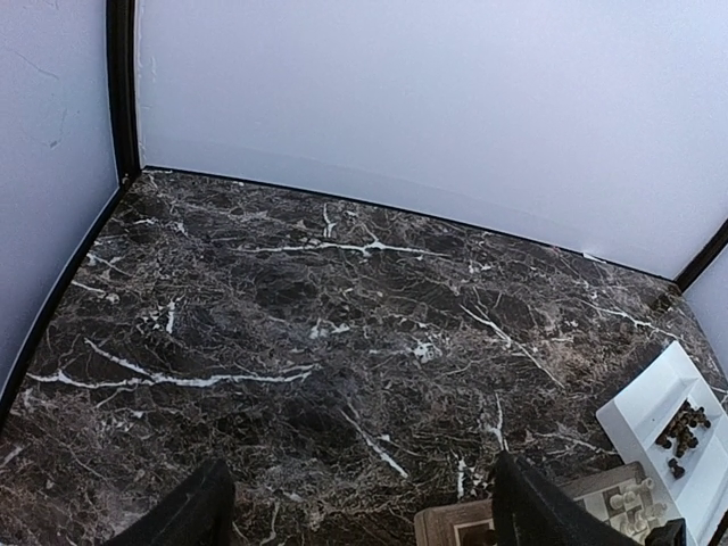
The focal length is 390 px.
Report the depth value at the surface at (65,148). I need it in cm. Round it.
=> Around 36 cm.
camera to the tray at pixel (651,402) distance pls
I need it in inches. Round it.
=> Roughly 17 in.
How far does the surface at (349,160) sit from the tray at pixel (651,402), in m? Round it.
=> I get 0.57 m.
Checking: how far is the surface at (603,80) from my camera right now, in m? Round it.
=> The camera is 0.44 m from the surface at (603,80).
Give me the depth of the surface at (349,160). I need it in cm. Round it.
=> I'd say 55 cm.
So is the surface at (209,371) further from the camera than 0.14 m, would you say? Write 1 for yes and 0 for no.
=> 1
